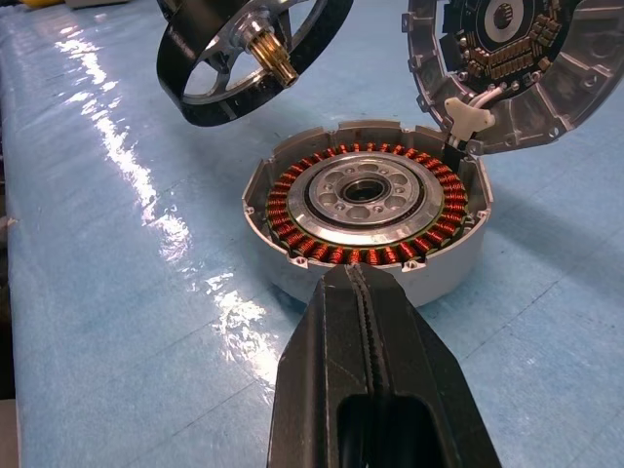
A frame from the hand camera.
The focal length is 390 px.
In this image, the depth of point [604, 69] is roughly 4.2 inches.
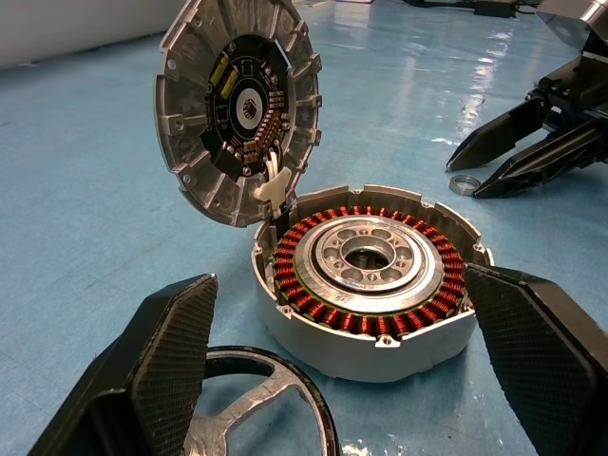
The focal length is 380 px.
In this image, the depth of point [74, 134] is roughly 11.9 inches.
